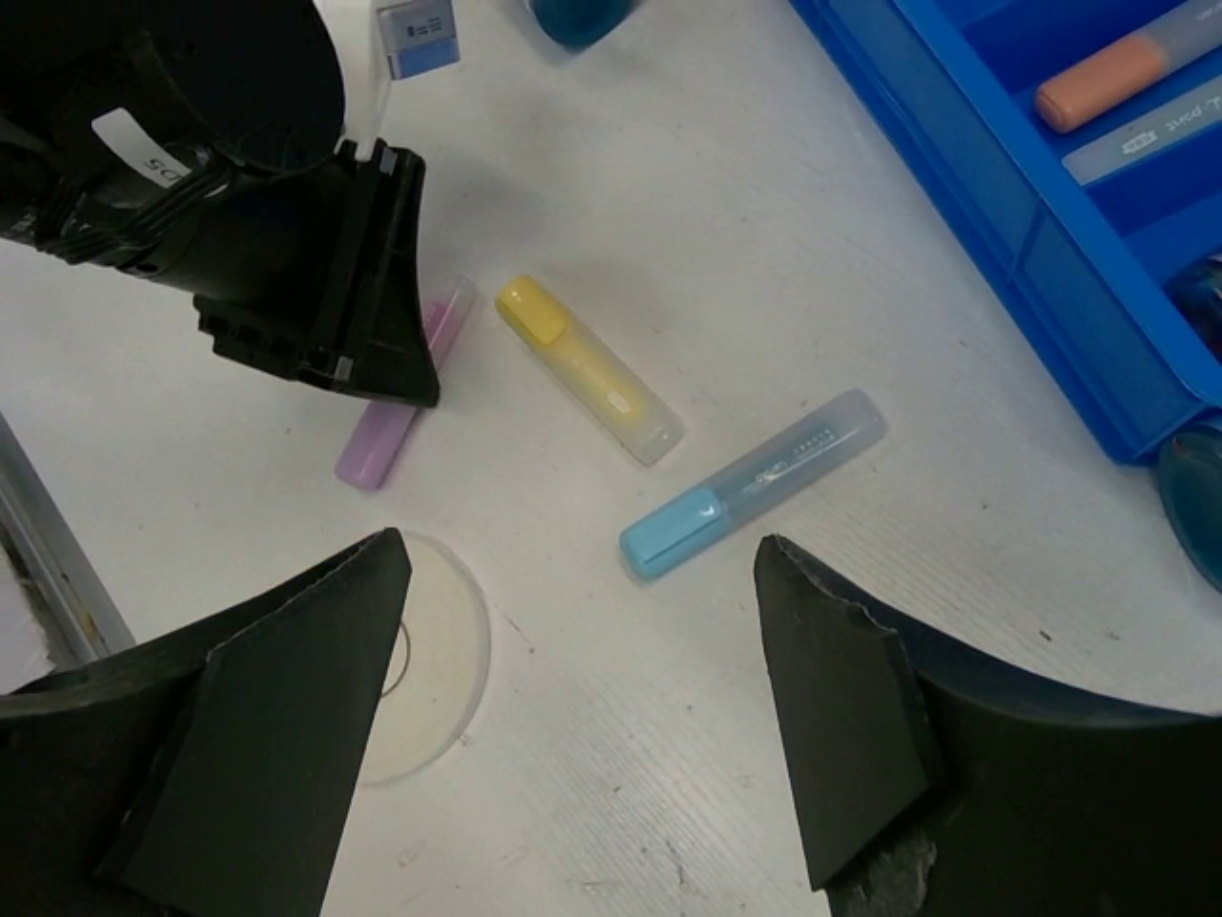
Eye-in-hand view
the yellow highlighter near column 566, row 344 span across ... 2.7 centimeters
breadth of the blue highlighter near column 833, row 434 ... 2.3 centimeters
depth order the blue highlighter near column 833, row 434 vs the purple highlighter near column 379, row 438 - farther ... The purple highlighter
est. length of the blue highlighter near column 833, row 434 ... 11.7 centimeters
